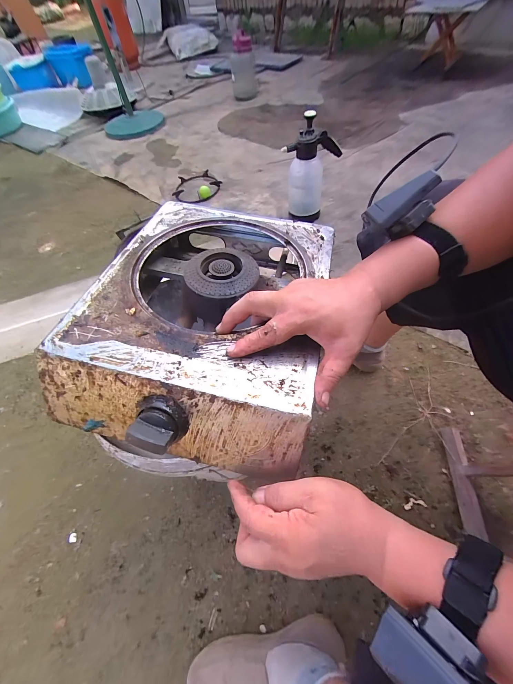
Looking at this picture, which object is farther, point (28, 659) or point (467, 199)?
point (28, 659)

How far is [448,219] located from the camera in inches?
10.24

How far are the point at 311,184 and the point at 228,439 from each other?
1045 millimetres

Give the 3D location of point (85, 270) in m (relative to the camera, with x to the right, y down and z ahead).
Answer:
(-0.701, -0.291, 1.088)

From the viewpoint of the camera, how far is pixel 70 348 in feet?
0.91

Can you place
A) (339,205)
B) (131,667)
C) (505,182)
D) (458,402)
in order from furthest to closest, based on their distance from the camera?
(339,205), (458,402), (131,667), (505,182)

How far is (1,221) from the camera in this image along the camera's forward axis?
1318 millimetres

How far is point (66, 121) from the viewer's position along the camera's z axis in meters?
1.96

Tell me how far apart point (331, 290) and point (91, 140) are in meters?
2.19

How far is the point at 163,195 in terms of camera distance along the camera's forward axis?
1.31 m

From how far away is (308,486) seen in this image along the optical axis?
238 mm

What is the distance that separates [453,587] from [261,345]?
0.23m

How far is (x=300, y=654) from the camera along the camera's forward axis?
39.0 centimetres

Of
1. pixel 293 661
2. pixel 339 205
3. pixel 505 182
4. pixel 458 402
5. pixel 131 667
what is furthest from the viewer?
pixel 339 205

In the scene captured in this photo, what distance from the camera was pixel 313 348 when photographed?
0.29 m

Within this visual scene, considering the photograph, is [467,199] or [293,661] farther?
[293,661]

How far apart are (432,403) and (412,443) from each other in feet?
0.39

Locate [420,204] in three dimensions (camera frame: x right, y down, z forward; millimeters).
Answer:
(161, -135, 261)

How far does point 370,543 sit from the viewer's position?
8.27 inches

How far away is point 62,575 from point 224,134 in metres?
1.90

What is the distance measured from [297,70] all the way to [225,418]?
8.411ft

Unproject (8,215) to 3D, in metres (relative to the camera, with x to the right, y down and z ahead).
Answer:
(-1.248, -0.635, 1.336)

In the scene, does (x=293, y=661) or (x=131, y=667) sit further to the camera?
(x=131, y=667)
